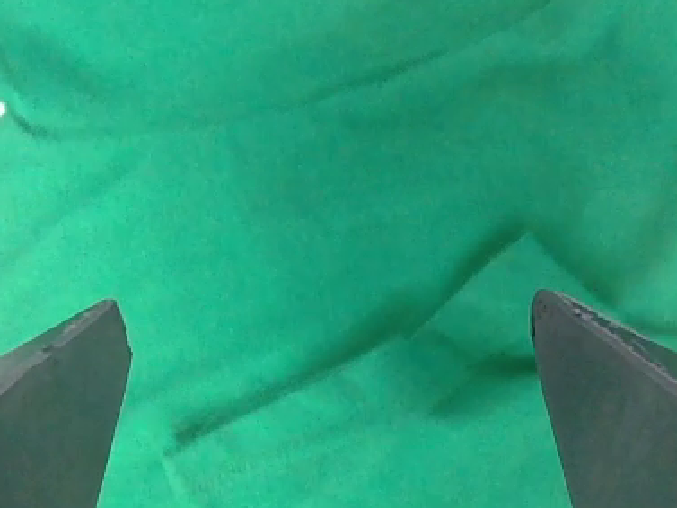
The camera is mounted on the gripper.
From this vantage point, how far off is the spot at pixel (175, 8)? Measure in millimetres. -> roughly 238 millimetres
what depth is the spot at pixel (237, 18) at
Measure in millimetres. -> roughly 234 millimetres
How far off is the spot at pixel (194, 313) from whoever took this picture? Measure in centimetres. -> roughly 25.8 centimetres
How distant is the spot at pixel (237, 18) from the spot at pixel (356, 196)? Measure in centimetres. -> roughly 7.3 centimetres
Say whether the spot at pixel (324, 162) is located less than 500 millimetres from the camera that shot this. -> yes
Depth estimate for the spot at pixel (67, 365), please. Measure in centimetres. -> roughly 11.6 centimetres
